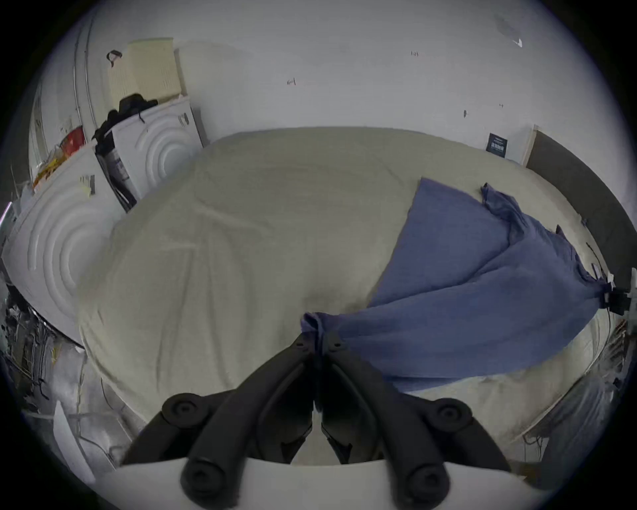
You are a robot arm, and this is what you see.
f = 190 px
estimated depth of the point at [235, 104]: 80.3 centimetres
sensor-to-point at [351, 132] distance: 68.2 centimetres
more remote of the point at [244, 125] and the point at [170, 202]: The point at [244, 125]
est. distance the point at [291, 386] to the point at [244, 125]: 127.6 centimetres
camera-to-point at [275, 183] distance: 37.4 centimetres
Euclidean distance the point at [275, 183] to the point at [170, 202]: 30.7 centimetres
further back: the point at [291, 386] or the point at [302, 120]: The point at [302, 120]
